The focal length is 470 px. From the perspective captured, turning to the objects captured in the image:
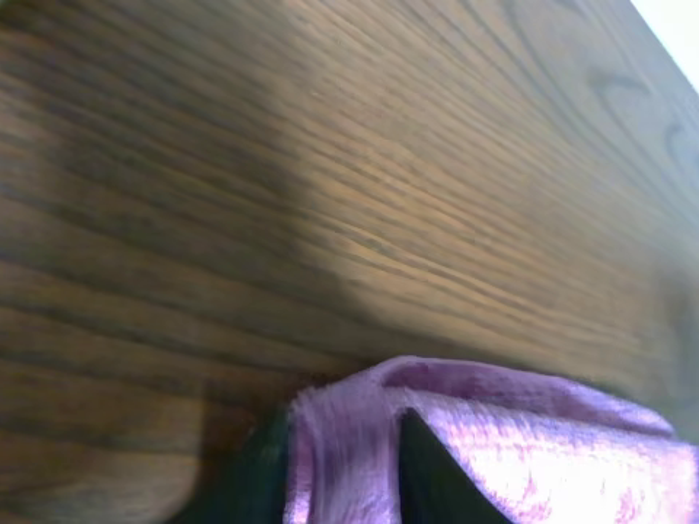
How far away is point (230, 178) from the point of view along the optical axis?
13.5 centimetres

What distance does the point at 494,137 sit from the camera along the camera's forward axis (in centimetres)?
22.6

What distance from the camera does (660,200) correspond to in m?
0.369

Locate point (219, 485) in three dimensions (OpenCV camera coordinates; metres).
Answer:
(-0.017, 0.029, 0.061)

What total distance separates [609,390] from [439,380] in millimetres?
164

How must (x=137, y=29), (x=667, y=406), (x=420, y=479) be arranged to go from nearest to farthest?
(x=420, y=479) → (x=137, y=29) → (x=667, y=406)

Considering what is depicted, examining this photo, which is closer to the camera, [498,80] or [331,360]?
[331,360]

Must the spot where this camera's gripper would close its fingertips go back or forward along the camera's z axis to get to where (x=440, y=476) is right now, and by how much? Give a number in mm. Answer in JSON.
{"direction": "back", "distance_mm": 29}

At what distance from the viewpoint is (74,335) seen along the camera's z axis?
4.16 inches

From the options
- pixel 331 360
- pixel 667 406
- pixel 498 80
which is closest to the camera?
pixel 331 360

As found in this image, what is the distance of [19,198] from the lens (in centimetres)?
10.1

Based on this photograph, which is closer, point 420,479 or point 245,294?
point 420,479

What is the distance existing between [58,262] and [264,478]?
0.072m

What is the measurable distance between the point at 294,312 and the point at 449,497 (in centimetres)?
9.0

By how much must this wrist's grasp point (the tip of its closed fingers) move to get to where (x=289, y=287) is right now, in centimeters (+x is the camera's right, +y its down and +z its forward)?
(-1.5, -2.6, 4.9)

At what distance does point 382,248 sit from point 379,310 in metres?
0.022

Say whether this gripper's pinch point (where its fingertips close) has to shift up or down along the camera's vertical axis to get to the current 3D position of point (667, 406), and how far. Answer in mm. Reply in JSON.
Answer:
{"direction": "down", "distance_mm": 69}

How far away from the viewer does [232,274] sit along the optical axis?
5.21 inches

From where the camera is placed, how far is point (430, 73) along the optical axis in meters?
0.199

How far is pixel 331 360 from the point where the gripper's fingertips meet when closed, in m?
0.057

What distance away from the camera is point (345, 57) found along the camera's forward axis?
169 millimetres

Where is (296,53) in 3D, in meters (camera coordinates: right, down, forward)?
(-0.017, -0.068, 0.154)

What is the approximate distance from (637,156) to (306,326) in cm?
31.3

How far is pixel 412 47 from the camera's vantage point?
193 mm

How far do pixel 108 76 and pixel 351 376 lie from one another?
0.111 metres

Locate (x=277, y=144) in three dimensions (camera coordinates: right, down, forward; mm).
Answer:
(-22, -36, 146)
